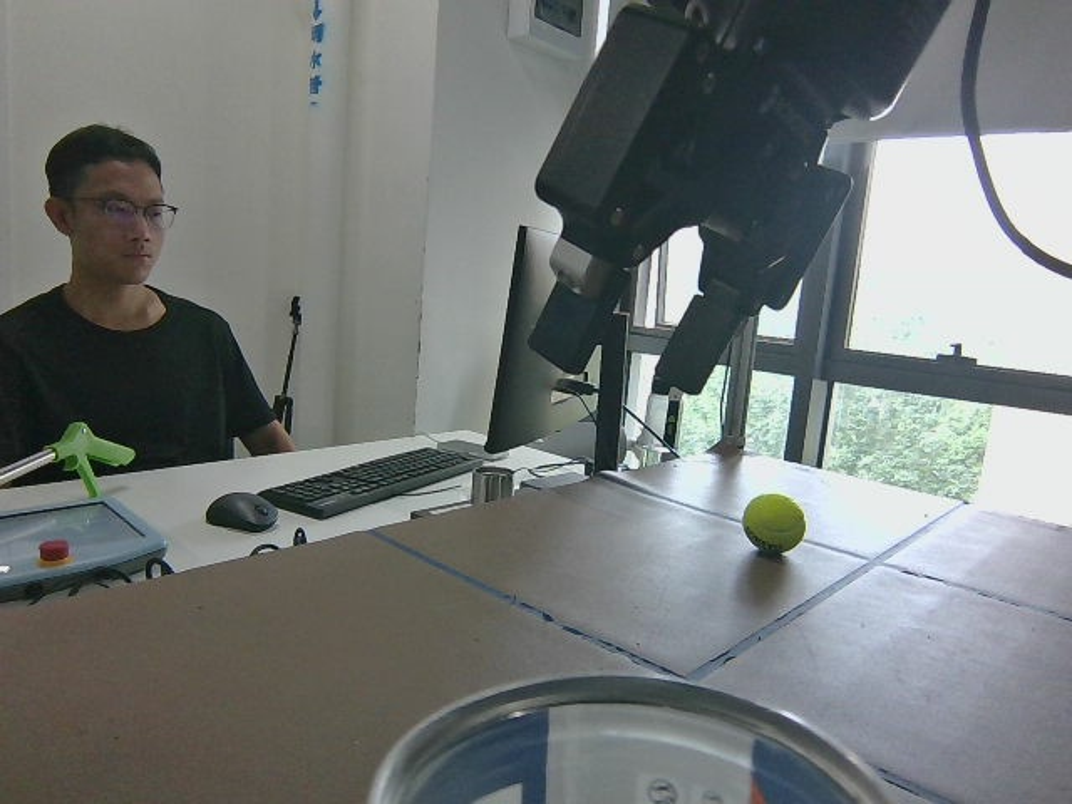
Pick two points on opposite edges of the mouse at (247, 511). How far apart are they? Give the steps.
Physical size ≈ 9.5 cm
Edges: (210, 505), (277, 516)
Size in the image = sqrt((277 - 210)^2 + (516 - 505)^2) = 68 px
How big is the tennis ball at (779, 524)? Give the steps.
Physical size ≈ 6.5 cm
Edges: (742, 524), (804, 524)
Size in the image = 804 - 742 = 62 px
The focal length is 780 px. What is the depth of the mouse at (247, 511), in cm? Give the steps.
Depth = focal length * physical size / size in the image = 780 * 9.5 / 68 = 109.0 cm
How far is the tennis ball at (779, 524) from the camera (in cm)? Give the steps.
Depth = focal length * physical size / size in the image = 780 * 6.5 / 62 = 81.8 cm
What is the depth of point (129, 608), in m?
0.612
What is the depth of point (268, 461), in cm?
146.3
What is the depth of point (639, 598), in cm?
71.4
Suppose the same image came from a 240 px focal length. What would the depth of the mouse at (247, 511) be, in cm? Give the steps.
Depth = focal length * physical size / size in the image = 240 * 9.5 / 68 = 33.5 cm
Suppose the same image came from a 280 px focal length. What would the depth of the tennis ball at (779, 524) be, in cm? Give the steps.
Depth = focal length * physical size / size in the image = 280 * 6.5 / 62 = 29.4 cm
